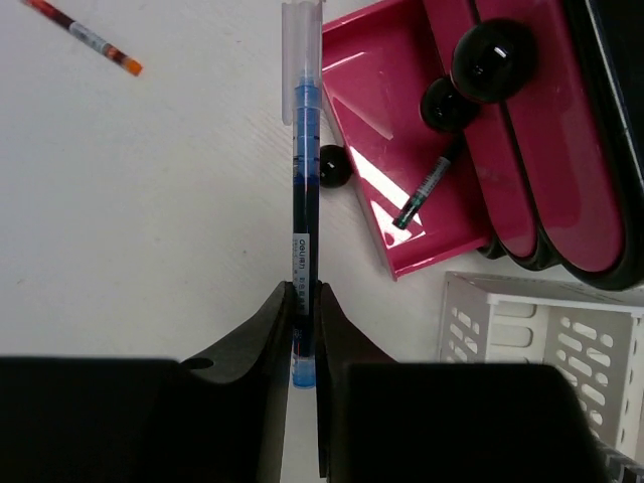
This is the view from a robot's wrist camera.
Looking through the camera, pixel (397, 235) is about 0.30m away.
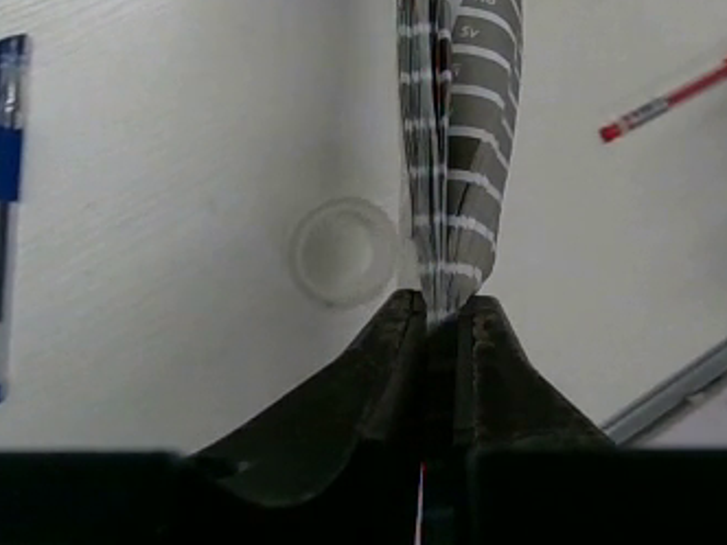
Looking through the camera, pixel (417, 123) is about 0.14m away.
